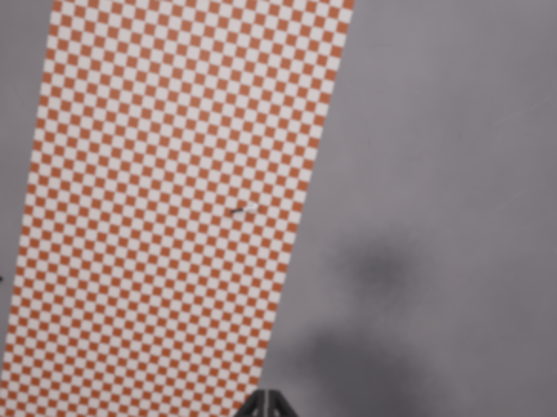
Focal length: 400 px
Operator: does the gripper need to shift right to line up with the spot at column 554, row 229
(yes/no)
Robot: yes
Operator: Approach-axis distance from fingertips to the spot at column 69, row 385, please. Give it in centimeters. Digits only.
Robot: 17.1
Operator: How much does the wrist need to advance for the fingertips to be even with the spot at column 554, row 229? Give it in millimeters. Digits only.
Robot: 172
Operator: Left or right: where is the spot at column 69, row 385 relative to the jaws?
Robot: left
